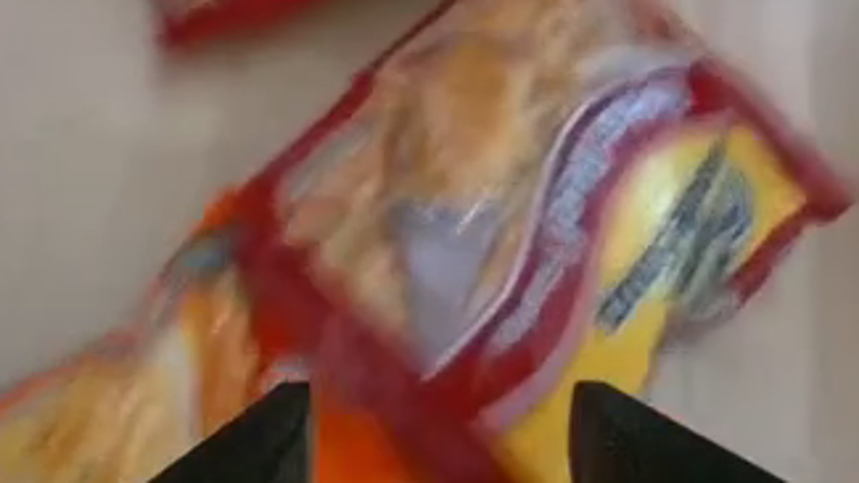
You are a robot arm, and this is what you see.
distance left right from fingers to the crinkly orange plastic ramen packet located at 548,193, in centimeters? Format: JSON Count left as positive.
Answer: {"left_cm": -3.0}
